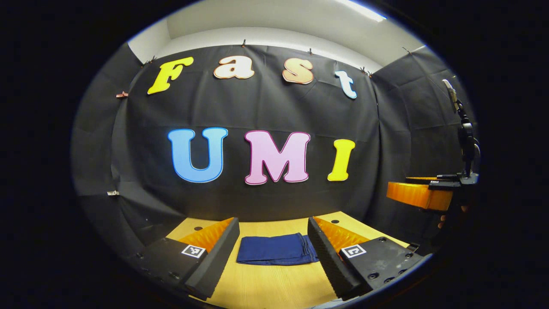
distance from camera to the spot at pixel (311, 182) (cm) = 74.9
the spot at pixel (228, 117) camera distance (cm) = 65.3
camera-to-spot at pixel (342, 131) distance (cm) = 75.7
the spot at pixel (245, 103) depth from viewpoint (cm) = 66.6
